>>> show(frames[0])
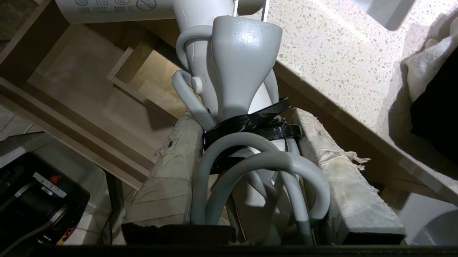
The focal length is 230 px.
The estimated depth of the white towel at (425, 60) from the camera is 0.29 metres.
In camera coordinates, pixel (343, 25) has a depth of 0.31 metres.
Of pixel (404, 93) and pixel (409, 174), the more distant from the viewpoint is pixel (409, 174).
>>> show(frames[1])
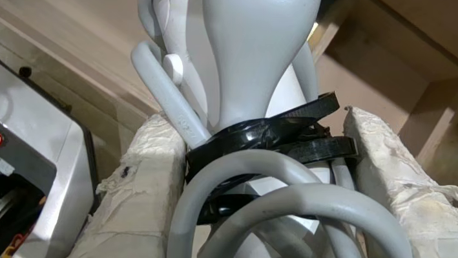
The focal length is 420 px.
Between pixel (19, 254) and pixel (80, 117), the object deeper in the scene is pixel (80, 117).
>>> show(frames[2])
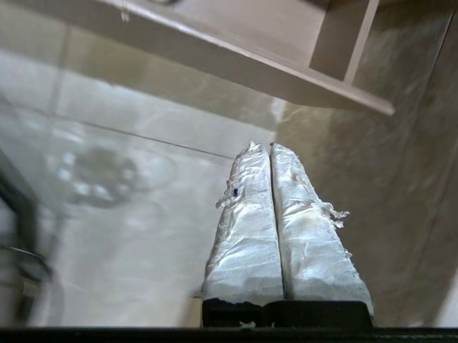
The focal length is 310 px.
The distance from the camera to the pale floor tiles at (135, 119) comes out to 0.73 metres.
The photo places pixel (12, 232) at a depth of 0.50 metres.
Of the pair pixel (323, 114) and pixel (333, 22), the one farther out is pixel (323, 114).
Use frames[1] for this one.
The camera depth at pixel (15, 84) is 0.77 metres.
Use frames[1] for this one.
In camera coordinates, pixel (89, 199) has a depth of 0.79 metres.
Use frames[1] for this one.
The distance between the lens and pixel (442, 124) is 0.73 metres.
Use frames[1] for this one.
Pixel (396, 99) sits 0.84 metres from the camera.
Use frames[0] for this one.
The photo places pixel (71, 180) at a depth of 0.77 metres.
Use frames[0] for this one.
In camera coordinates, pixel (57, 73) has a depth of 0.76 metres.
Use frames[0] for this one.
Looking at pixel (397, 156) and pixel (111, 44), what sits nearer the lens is pixel (397, 156).
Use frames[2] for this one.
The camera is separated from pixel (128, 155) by 0.75 metres.
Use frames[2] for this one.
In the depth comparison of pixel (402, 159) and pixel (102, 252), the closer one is pixel (402, 159).
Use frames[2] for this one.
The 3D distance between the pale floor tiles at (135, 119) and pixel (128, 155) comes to 0.09 metres.
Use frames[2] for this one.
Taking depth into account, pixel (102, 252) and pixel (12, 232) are 0.30 metres apart.
